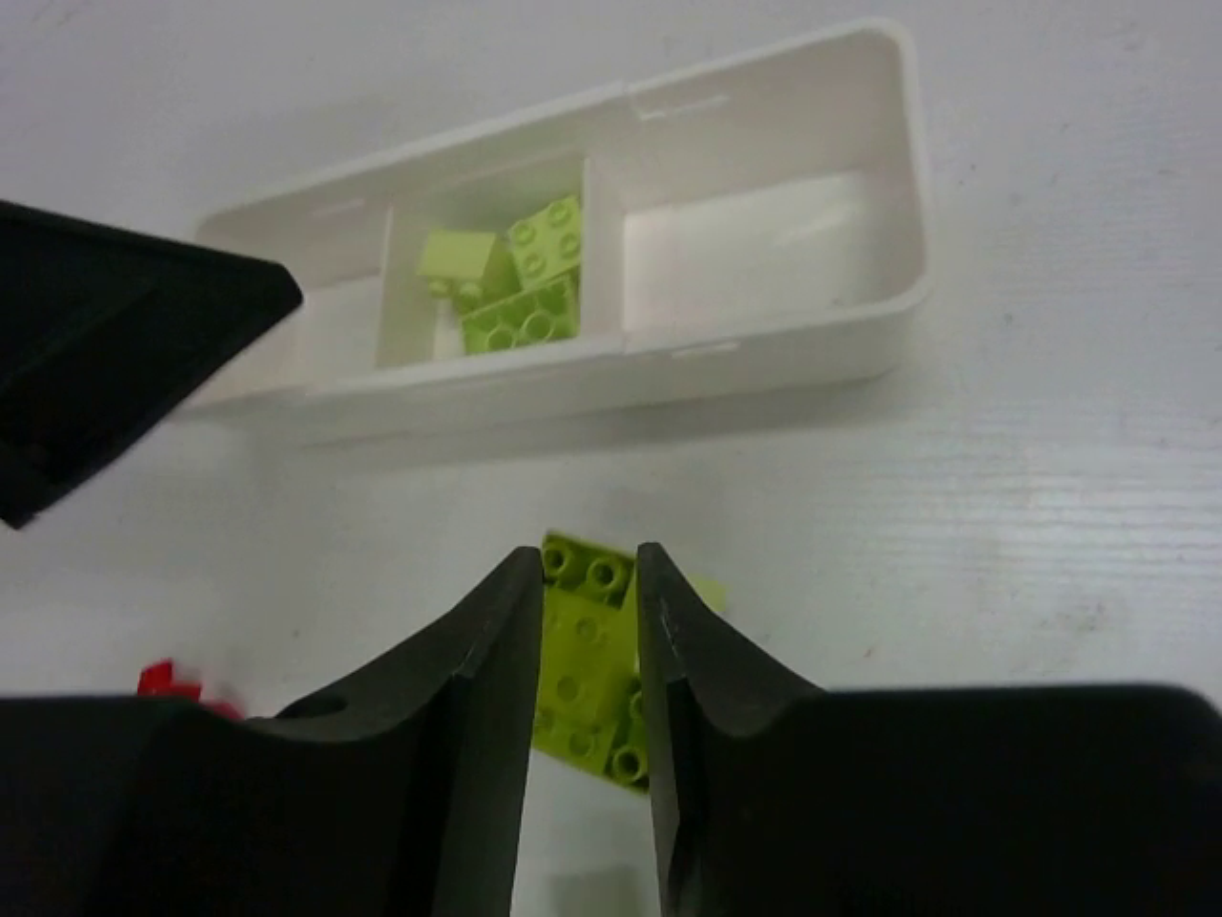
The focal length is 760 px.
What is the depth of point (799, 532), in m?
0.250
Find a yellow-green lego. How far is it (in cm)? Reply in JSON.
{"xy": [545, 239], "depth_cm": 28.9}
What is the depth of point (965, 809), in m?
0.031
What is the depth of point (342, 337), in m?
0.344
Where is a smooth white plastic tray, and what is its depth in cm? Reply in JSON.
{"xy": [753, 186], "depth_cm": 28.6}
